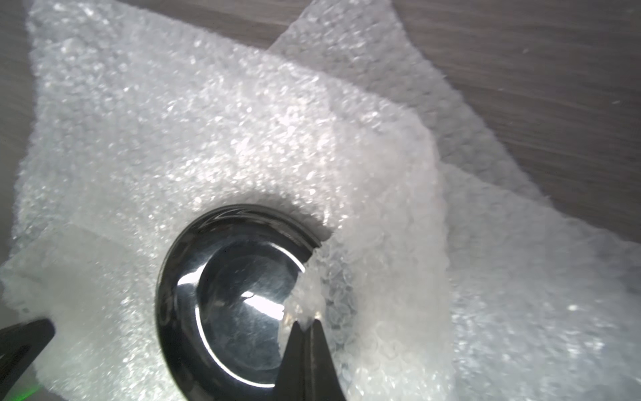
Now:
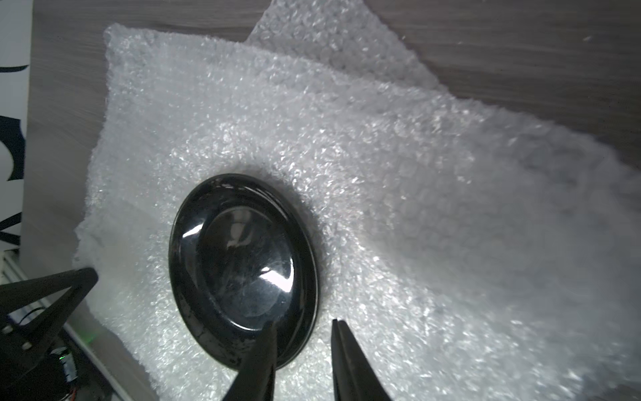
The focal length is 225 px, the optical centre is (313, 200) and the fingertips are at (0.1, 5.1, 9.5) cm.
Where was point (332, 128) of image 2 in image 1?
[377, 163]
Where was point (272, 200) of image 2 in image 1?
[299, 237]
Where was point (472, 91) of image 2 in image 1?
[514, 138]
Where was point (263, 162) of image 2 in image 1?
[288, 193]
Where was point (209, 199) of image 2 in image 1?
[216, 233]
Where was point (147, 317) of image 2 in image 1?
[117, 378]
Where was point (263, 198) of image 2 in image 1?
[288, 235]
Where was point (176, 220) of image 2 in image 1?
[167, 254]
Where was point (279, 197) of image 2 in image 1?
[307, 234]
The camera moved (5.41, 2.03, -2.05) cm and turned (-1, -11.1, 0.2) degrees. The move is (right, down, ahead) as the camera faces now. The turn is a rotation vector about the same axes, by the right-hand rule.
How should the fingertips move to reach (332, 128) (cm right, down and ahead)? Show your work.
Same point in image 1: (377, 163)
Lens distortion: small
Corrected for the turn = (377, 163) rotated by (1, 11.1, -0.2) degrees = (428, 156)
Parallax in x = 428 - 332 = 96 px
Pixels from centre = 428 - 313 = 115 px
Depth = (focal length * move right - pixels from centre * move ahead) / parallax = (225 * 5.41 - 115 * (-2.05)) / 96 = (1217.25 - (-235.75)) / 96 = 1453 / 96 = 15.1 cm
Right of the camera ≈ 1.3 cm
Down from the camera ≈ -4.5 cm
From the fingertips = (right, down, depth) - fingertips = (1.3, -4.5, 15.1) - (0.1, 5.1, 9.5) = (1.2, -9.6, 5.6) cm
Would closing now pinch that exact spot? no
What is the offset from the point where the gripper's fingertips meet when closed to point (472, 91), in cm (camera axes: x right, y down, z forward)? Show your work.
Same point in image 1: (514, 138)
Lens distortion: small
Corrected for the turn = (514, 138) rotated by (1, 11.1, -0.2) degrees = (612, 118)
Parallax in x = 612 - 472 = 140 px
Pixels from centre = 612 - 313 = 299 px
Depth = (focal length * move right - pixels from centre * move ahead) / parallax = (225 * 5.41 - 299 * (-2.05)) / 140 = (1217.25 - (-612.95)) / 140 = 1830.2 / 140 = 13.1 cm
Right of the camera ≈ 9.3 cm
Down from the camera ≈ -6.0 cm
From the fingertips = (right, down, depth) - fingertips = (9.3, -6.0, 13.1) - (0.1, 5.1, 9.5) = (9.2, -11.1, 3.6) cm
Would closing now pinch that exact spot? no
